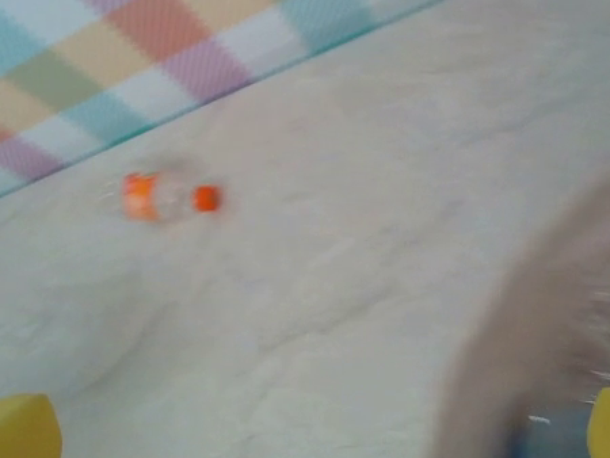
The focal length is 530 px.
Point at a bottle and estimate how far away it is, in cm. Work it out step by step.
Position in the image: (167, 195)
Opposite edges: (121, 195), (220, 195)
Size in pixels = 220 - 121 = 99 px
Real size: about 12.2 cm
Distance from the camera = focal length * real size / size in pixels = 530 * 12.2 / 99 = 65.3 cm
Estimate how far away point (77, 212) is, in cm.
75.6
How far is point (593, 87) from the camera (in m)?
0.480
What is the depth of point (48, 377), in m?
0.659
